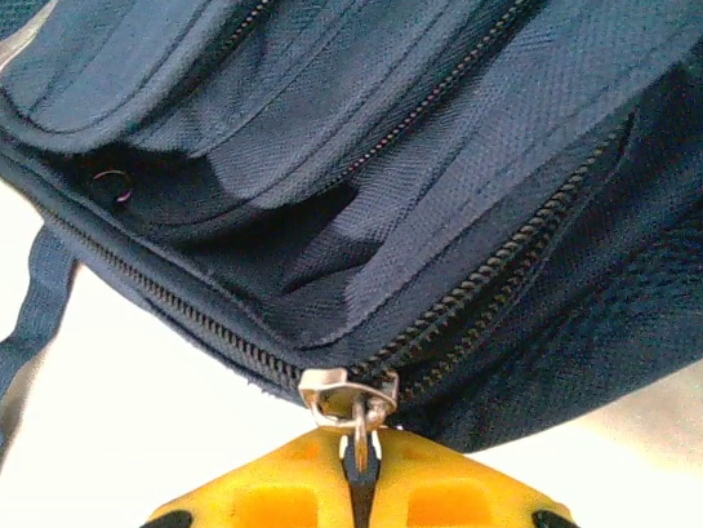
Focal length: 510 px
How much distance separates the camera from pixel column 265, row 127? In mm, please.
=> 114
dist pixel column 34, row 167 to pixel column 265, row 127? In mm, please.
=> 64
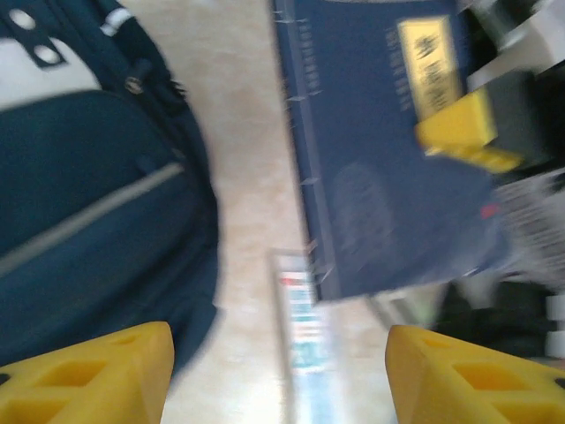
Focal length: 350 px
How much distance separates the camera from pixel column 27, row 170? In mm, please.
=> 249
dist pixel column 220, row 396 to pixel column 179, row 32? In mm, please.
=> 455
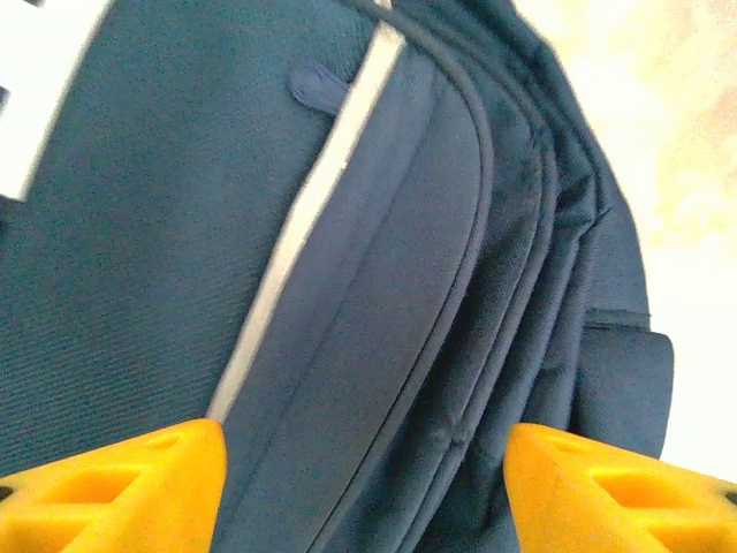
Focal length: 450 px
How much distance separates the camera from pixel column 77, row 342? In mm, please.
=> 161
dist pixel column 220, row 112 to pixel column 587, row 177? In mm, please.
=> 121
